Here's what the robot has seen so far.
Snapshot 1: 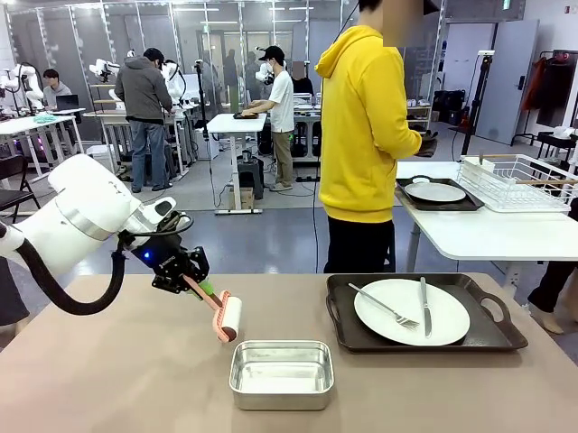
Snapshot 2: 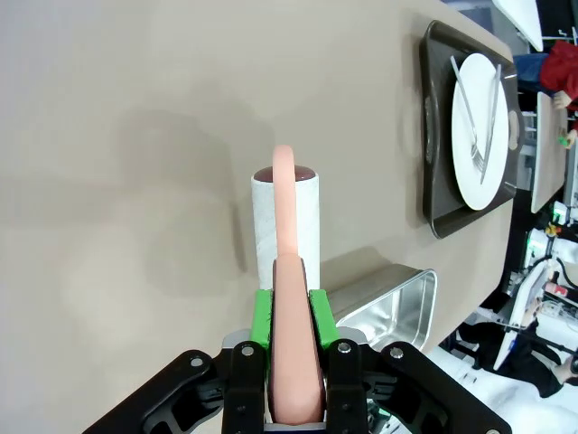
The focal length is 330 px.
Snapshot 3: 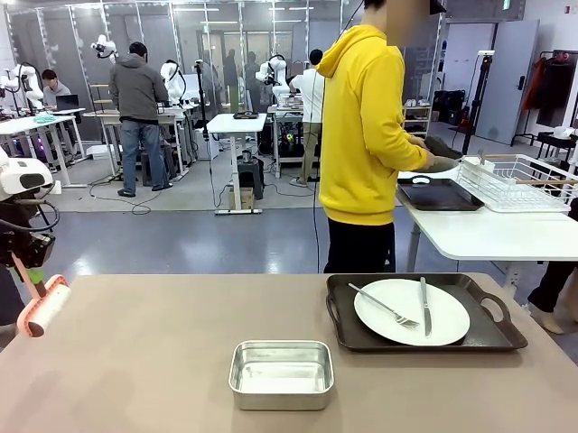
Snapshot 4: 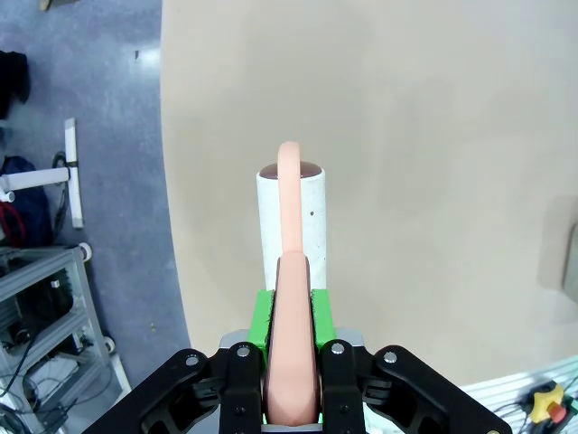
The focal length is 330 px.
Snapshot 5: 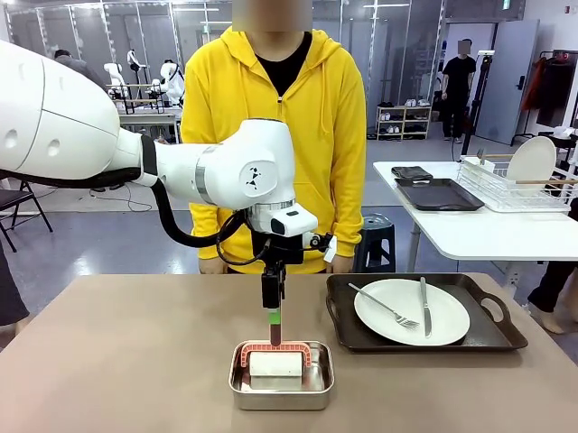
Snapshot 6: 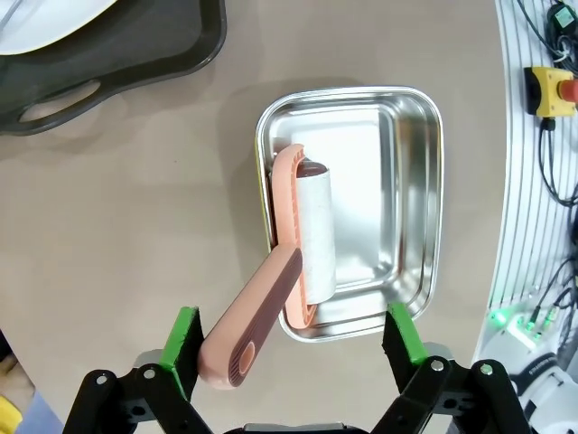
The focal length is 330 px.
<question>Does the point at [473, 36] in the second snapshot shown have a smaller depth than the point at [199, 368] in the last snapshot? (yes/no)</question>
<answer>no</answer>
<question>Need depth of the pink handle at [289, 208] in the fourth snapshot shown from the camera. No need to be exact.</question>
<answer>17 centimetres</answer>
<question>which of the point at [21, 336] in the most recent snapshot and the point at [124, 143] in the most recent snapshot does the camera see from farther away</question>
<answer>the point at [21, 336] in the most recent snapshot</answer>
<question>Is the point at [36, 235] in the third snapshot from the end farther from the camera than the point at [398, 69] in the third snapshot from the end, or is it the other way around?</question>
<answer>the point at [36, 235] in the third snapshot from the end</answer>
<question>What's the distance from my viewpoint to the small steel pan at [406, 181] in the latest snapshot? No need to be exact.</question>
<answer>26 centimetres</answer>
